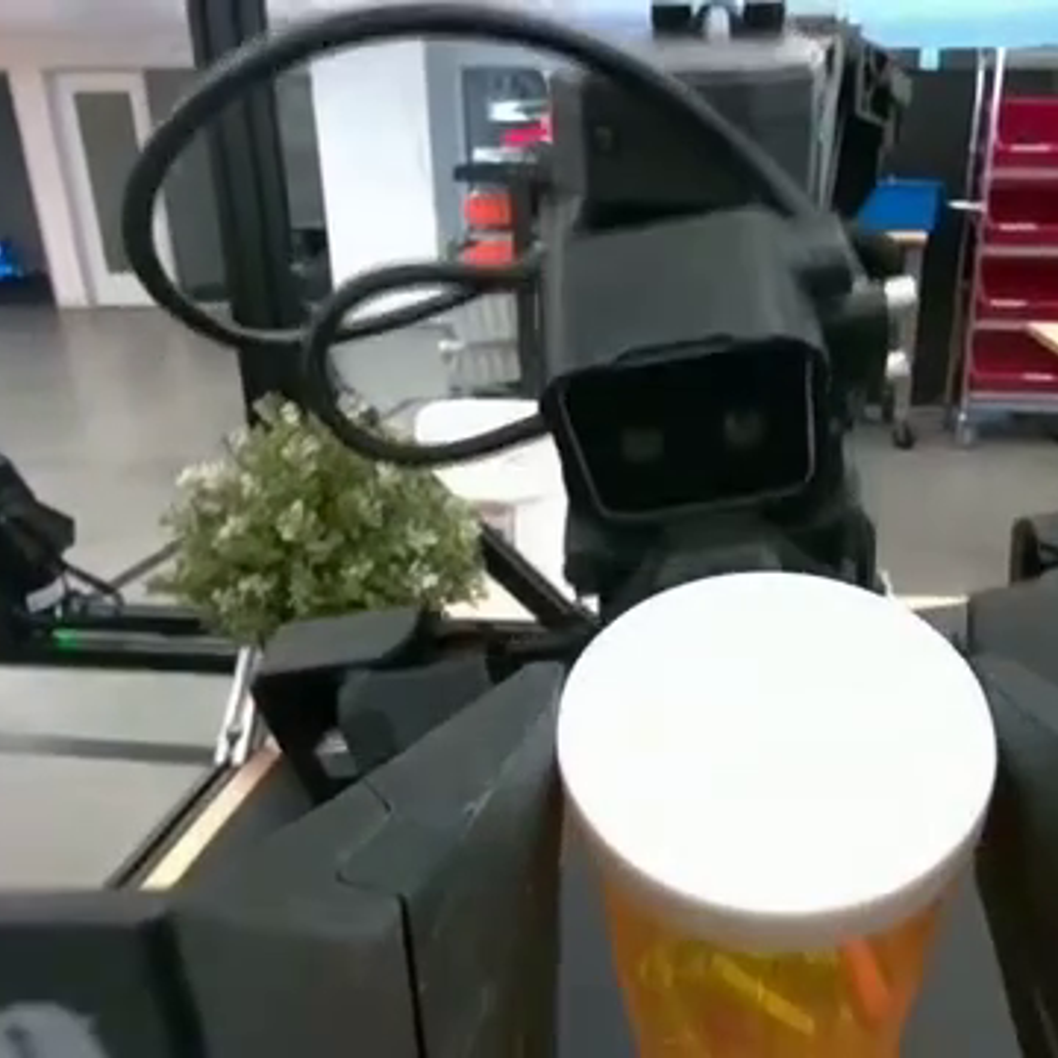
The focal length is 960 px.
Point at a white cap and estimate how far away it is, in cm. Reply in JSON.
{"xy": [777, 739], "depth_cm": 9.5}
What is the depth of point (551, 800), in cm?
9.5
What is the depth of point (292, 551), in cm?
52.2
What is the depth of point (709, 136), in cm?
19.7
